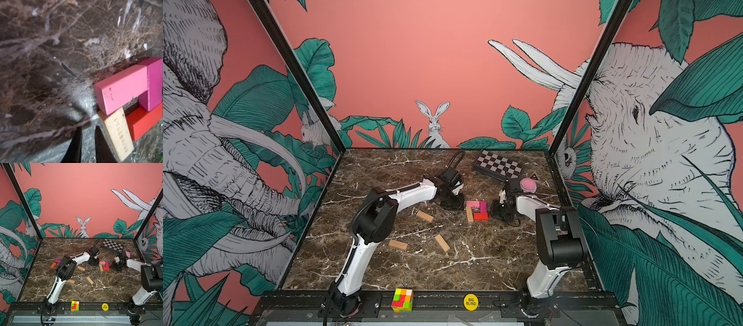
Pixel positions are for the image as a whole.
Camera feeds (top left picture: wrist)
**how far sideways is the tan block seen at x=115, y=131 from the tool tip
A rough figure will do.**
0.03 metres to the right

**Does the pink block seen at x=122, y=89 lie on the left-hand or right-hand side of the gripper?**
Right

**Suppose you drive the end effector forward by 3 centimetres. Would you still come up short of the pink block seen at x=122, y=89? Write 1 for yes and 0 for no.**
0

